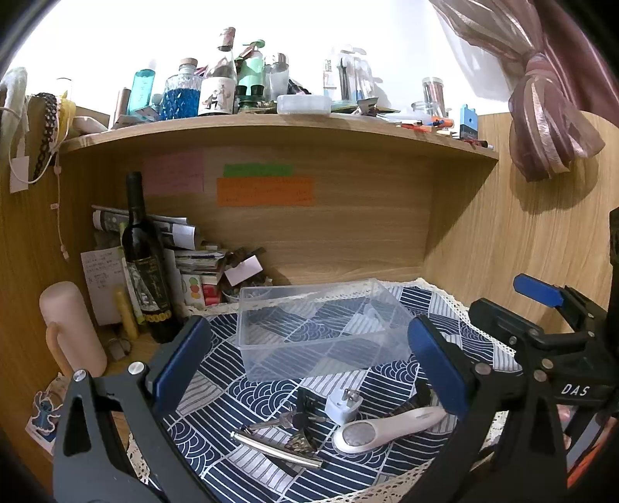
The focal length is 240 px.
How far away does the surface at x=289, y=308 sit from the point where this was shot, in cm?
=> 46.4 centimetres
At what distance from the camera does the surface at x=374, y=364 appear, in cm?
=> 32.4 centimetres
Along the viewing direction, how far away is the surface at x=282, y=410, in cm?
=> 24.8 centimetres
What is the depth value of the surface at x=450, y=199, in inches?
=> 19.2 inches
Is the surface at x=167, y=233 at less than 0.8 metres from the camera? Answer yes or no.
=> yes
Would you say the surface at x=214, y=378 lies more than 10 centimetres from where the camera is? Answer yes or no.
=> yes
